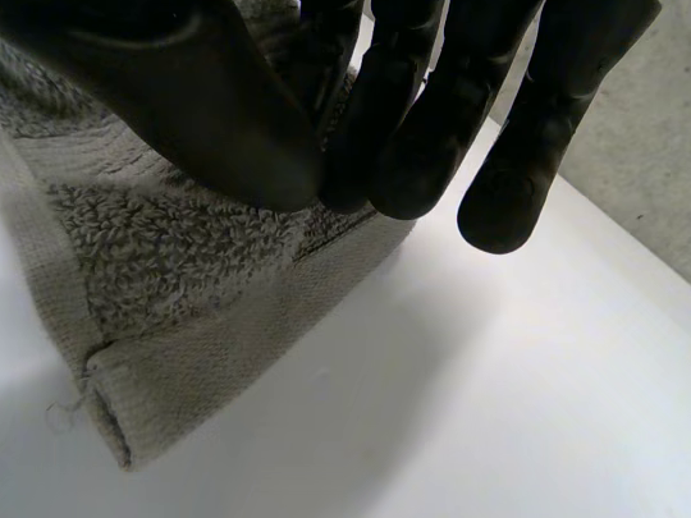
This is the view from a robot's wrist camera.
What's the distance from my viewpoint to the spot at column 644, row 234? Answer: Roughly 49.3 centimetres
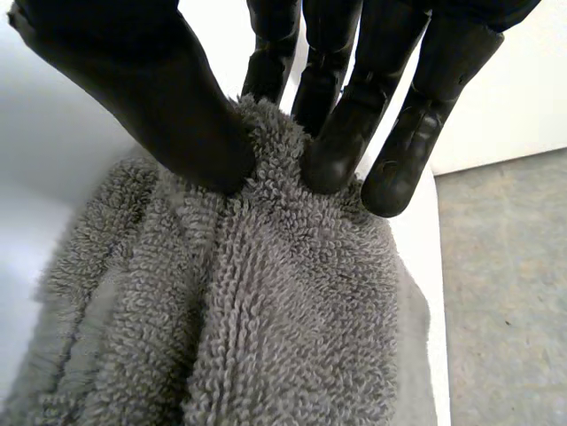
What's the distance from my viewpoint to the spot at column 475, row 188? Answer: Roughly 77.2 centimetres
